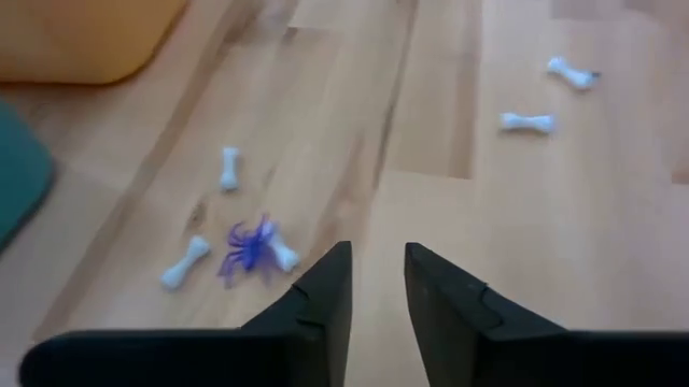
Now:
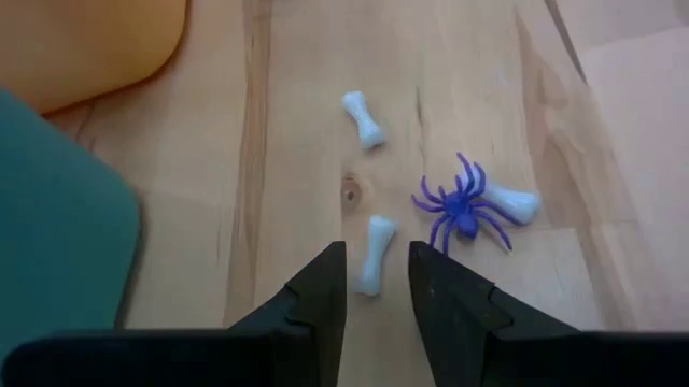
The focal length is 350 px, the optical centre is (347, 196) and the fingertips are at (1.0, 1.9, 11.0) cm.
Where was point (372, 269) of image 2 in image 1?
[179, 271]
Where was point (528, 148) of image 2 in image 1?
[319, 224]
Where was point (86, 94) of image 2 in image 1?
[60, 78]
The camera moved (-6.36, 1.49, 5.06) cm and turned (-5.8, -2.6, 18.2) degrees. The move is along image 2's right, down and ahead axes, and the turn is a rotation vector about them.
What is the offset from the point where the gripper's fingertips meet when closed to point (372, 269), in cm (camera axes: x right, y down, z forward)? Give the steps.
Match in image 1: (179, 271)
Lens distortion: small
Without the rotation = (179, 271) rotated by (5.8, 2.6, -18.2) degrees = (226, 278)
Disparity in x = 226 − 372 = -146 px
Pixels from centre = 226 − 347 = -121 px
Depth = (focal length × move right − pixels from centre × move ahead) / disparity = (350 × (-6.36) − (-121) × 5.06) / (-146) = (-2226 − (-612.26)) / (-146) = -1613.74 / (-146) = 11.1 cm
Right of the camera = (x − centre x) × depth / focal length = (372 − 347) × 11.1 / 350 = 0.8 cm
Down from the camera = (y − centre y) × depth / focal length = (269 − 196) × 11.1 / 350 = 2.3 cm
Offset = (right, down, depth) − fingertips = (0.8, 2.3, 11.1) − (1.0, 1.9, 11.0) = (-0.2, 0.4, 0.1) cm
Would the fingertips close on that exact spot? yes
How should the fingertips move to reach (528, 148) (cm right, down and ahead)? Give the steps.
Match in image 1: (319, 224)
Lens distortion: small
Without the rotation = (319, 224) rotated by (5.8, 2.6, -18.2) degrees = (339, 194)
Disparity in x = 339 − 528 = -189 px
Pixels from centre = 339 − 347 = -8 px
Depth = (focal length × move right − pixels from centre × move ahead) / disparity = (350 × (-6.36) − (-8) × 5.06) / (-189) = (-2226 − (-40.48)) / (-189) = -2185.52 / (-189) = 11.6 cm
Right of the camera = (x − centre x) × depth / focal length = (528 − 347) × 11.6 / 350 = 6.0 cm
Down from the camera = (y − centre y) × depth / focal length = (148 − 196) × 11.6 / 350 = -1.6 cm
Offset = (right, down, depth) − fingertips = (6.0, -1.6, 11.6) − (1.0, 1.9, 11.0) = (5.0, -3.5, 0.6) cm
Would the fingertips close on that exact spot? no
